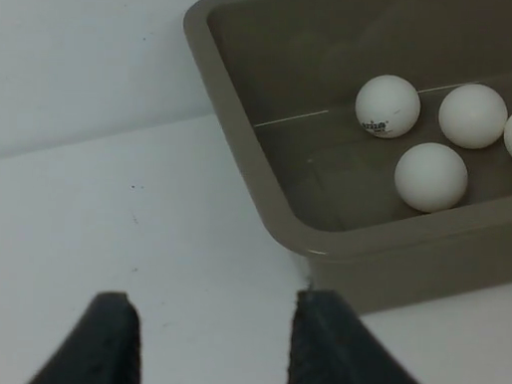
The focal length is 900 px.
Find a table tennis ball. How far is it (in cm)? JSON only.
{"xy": [388, 104], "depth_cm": 55.4}
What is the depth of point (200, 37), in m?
0.515
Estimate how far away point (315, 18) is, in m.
0.552
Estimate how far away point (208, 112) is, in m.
0.610
